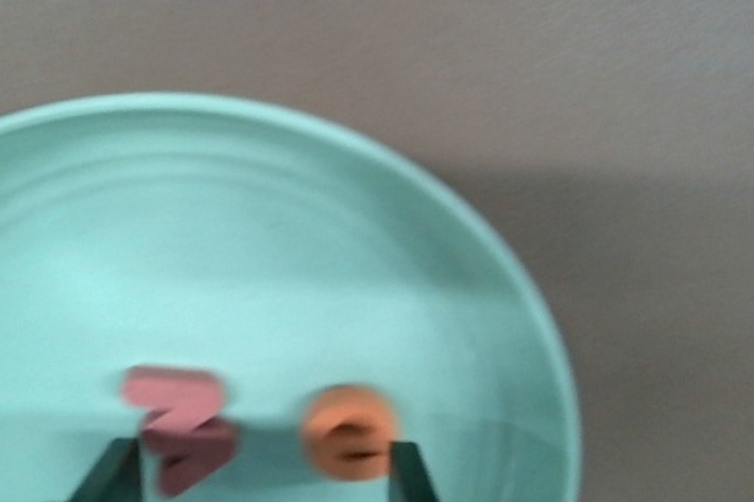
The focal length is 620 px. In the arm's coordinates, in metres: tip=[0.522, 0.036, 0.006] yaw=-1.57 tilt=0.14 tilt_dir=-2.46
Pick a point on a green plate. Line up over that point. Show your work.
Green plate: pixel (65, 243)
Going straight down, the gripper lands at: (267, 458)
Error right in the picture ~ -0.047 m
Error up in the picture ~ 0.063 m
Picture right, in the arm's axes = (cos(yaw), sin(yaw)) = (cos(-1.57), sin(-1.57)) = (0.001, -1.000)
Picture up, in the arm's axes = (-sin(yaw), cos(yaw)) = (1.000, 0.001)
Move = error right * picture right + error up * picture up = -0.047 * (0.001, -1.000) + 0.063 * (1.000, 0.001) = (0.063, 0.047) m
Target = tip + move = (0.522, 0.036) + (0.063, 0.047) = (0.585, 0.083) m
Length of the move = sqrt(0.063**2 + 0.047**2) = 0.079 m
Already lined up (within 0.02 m)? 0.079 >= 0.02, so no
